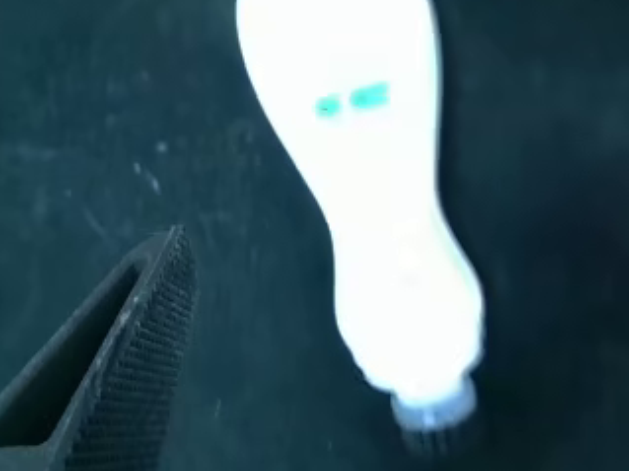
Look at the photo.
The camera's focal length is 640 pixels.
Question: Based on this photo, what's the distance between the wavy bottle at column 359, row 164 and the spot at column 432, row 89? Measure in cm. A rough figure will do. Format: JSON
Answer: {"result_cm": 3}

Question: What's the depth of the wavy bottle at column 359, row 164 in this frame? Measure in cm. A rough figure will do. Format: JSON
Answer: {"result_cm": 16}

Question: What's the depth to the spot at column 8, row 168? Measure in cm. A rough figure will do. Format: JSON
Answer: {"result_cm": 20}

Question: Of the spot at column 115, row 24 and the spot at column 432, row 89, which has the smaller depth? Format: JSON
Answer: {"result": "spot at column 432, row 89"}

